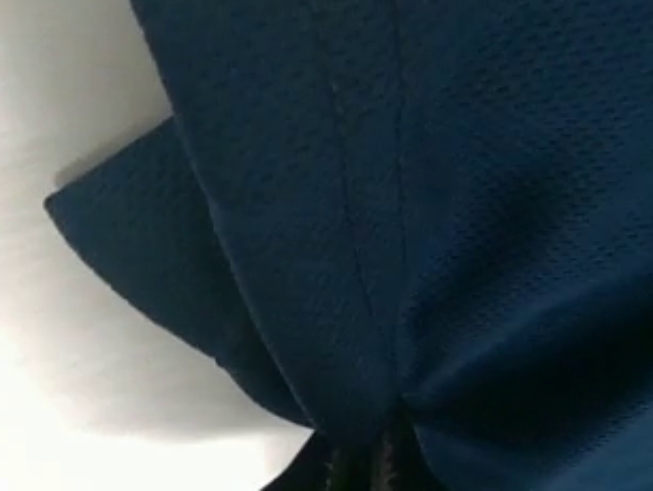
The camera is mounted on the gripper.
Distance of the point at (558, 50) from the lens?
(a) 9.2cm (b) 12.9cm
a
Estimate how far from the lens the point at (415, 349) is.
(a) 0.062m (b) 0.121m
b
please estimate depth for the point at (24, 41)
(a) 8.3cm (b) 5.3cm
a
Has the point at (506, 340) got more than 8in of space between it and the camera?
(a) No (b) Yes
a
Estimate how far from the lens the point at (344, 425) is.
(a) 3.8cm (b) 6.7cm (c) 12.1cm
c
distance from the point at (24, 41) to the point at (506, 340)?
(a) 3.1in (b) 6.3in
a
